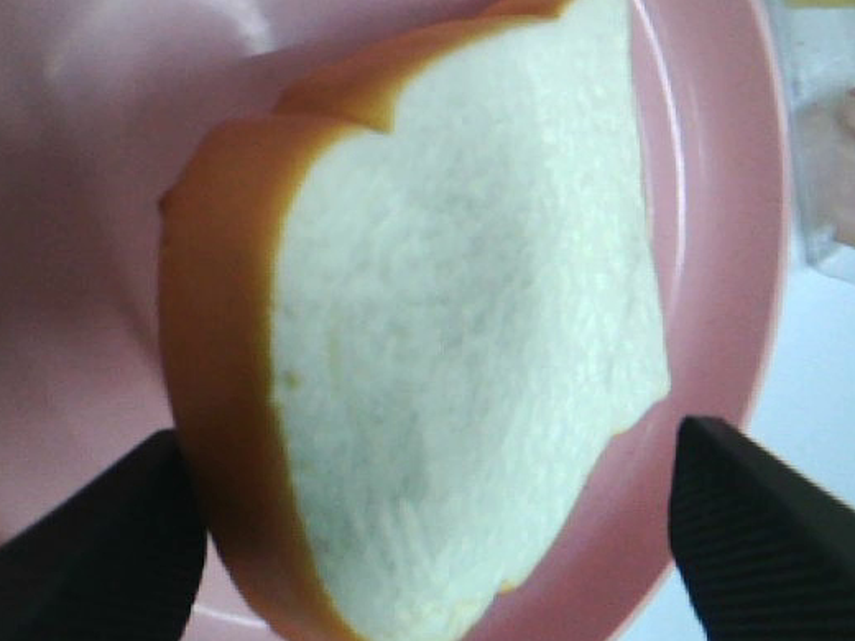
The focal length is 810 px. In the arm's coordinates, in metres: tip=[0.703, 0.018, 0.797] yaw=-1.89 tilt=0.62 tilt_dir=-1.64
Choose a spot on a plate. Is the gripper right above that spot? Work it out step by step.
Plate: pixel (86, 38)
Spot straight below the gripper: (432, 479)
Gap right in the picture: about -0.031 m
Gap up in the picture: about 0.064 m
Picture right, in the arm's axes = (cos(yaw), sin(yaw)) = (cos(-1.89), sin(-1.89)) = (-0.314, -0.949)
Picture up, in the arm's axes = (-sin(yaw), cos(yaw)) = (0.949, -0.314)
Move = gap right * picture right + gap up * picture up = -0.031 * (-0.314, -0.949) + 0.064 * (0.949, -0.314) = (0.070, 0.009) m
Target = tip + move = (0.703, 0.018) + (0.070, 0.009) = (0.773, 0.027) m
Distance to move = sqrt(0.070^2 + 0.009^2) = 0.071 m
Lined up (within 0.02 m)? 0.071 >= 0.02, so no
